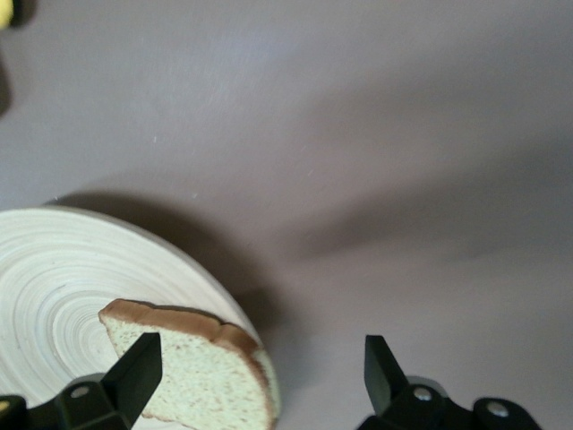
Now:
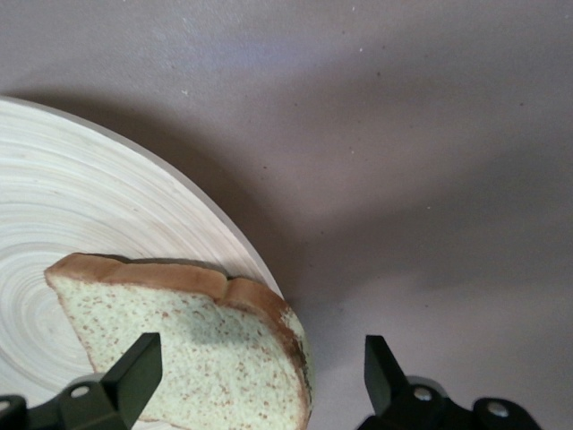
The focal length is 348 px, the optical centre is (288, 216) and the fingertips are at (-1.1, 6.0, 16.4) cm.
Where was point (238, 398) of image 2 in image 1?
[227, 406]
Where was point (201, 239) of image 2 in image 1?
[203, 297]
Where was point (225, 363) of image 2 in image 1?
[217, 382]
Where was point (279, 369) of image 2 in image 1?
[252, 388]
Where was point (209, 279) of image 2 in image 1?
[207, 325]
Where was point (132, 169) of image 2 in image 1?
[158, 254]
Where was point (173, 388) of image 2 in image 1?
[183, 397]
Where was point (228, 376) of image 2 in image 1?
[220, 391]
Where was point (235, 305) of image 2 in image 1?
[222, 344]
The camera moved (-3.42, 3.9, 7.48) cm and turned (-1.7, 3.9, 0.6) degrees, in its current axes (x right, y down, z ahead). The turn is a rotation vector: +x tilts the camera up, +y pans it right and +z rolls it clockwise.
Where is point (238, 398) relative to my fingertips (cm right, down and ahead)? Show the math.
In image 1: (227, 406)
Lens distortion: small
Corrected for the turn = (227, 406) rotated by (1.7, -3.9, -0.6) degrees = (205, 396)
Disparity in x = 205 - 238 = -33 px
Pixels from centre = 205 - 288 = -83 px
Depth = (focal length * move right - pixels from centre * move ahead) / disparity = (348 * (-3.42) - (-83) * 7.48) / (-33) = (-1190.16 - (-620.84)) / (-33) = -569.32 / (-33) = 17.3 cm
Right of the camera = (x - centre x) * depth / focal length = (238 - 288) * 17.3 / 348 = -2.5 cm
Down from the camera = (y - centre y) * depth / focal length = (398 - 216) * 17.3 / 348 = 9.0 cm
Offset = (right, down, depth) - fingertips = (-2.5, 9.0, 17.3) - (-1.1, 6.0, 16.4) = (-1.4, 3.0, 0.9) cm
Would closing now pinch that exact spot? no
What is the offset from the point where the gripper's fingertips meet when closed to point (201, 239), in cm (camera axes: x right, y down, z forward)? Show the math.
In image 1: (203, 297)
Lens distortion: small
Corrected for the turn = (203, 297) rotated by (1.7, -3.9, -0.6) degrees = (179, 289)
Disparity in y = 289 - 239 = 50 px
Pixels from centre = 289 - 216 = 73 px
Depth = (focal length * move down - pixels from centre * move ahead) / disparity = (348 * 3.9 - 73 * 7.48) / 50 = (1357.2 - 546.04) / 50 = 811.16 / 50 = 16.2 cm
Right of the camera = (x - centre x) * depth / focal length = (201 - 288) * 16.2 / 348 = -4.0 cm
Down from the camera = (y - centre y) * depth / focal length = (239 - 216) * 16.2 / 348 = 1.1 cm
Offset = (right, down, depth) - fingertips = (-4.0, 1.1, 16.2) - (-1.1, 6.0, 16.4) = (-2.9, -4.9, -0.2) cm
Would closing now pinch that exact spot? no
